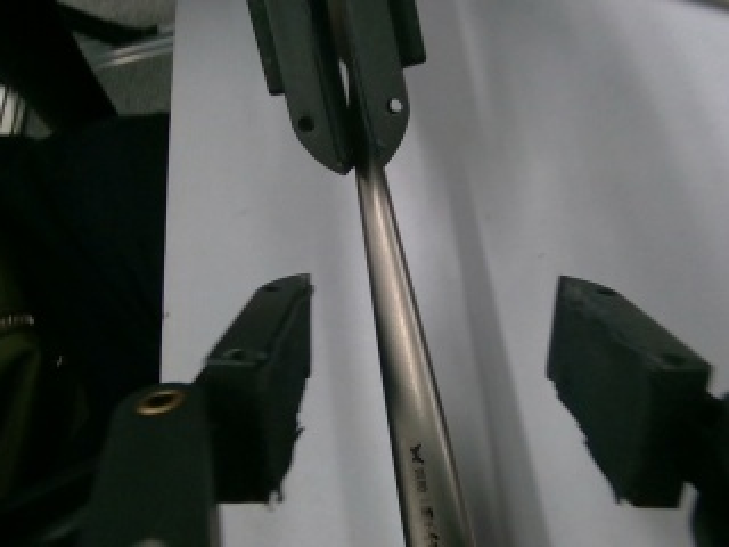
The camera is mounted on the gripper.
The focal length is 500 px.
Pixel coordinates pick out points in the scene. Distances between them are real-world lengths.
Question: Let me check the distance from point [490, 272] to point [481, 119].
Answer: I get 6.1 cm.

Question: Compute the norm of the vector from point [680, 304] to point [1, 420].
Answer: Straight line: 28.0 cm.

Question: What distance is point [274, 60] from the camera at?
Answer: It's 9.7 cm away.

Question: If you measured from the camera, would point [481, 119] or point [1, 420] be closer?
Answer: Pretty sure it's point [481, 119].

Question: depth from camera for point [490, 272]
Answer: It's 15.8 cm away.

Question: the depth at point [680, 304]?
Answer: It's roughly 14.3 cm from the lens.

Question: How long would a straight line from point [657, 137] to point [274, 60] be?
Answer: Looks like 13.6 cm.

